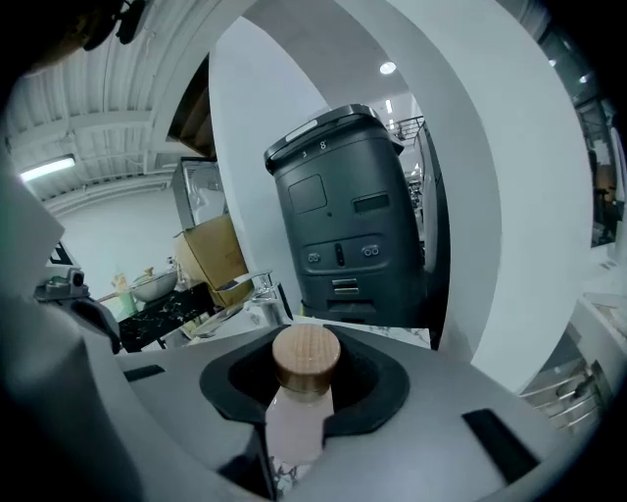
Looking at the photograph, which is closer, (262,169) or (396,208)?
(396,208)

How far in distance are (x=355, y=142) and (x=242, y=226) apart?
607mm

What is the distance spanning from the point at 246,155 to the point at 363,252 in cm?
79.9

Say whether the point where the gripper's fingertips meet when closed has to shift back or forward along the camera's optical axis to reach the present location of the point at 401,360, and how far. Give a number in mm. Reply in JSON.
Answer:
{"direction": "back", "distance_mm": 52}

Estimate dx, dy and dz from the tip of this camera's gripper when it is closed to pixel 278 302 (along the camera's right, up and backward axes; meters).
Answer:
(-0.045, -0.029, -0.118)

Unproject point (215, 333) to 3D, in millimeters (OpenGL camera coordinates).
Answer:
(-245, -212, -310)

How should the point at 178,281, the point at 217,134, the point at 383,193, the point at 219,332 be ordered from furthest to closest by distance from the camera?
the point at 178,281 > the point at 217,134 > the point at 383,193 > the point at 219,332

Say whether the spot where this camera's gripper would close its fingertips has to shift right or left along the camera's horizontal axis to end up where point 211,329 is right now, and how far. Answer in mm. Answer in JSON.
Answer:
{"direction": "left", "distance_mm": 252}

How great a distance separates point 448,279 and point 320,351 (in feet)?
2.54

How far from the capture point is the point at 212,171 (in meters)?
1.33

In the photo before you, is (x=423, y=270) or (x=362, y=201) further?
(x=423, y=270)

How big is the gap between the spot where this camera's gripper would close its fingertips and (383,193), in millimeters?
480

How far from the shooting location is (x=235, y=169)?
0.66 meters

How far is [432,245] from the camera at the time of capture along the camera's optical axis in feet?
2.22

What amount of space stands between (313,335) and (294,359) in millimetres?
19

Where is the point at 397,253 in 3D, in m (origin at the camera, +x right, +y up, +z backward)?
(0.296, -0.009, -0.471)

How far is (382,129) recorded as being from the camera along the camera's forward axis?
1.341 feet

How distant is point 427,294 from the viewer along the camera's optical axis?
0.55m

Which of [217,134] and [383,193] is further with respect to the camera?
[217,134]

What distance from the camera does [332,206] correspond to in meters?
0.52

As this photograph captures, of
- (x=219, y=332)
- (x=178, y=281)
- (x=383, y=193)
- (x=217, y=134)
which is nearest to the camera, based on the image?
(x=219, y=332)

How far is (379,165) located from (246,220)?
2.060 feet

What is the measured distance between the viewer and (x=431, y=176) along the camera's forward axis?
0.55 m

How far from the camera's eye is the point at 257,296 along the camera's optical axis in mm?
218

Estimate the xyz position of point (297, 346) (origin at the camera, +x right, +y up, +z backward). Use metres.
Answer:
(-0.008, -0.057, -0.080)

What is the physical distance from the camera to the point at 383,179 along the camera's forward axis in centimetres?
43.3
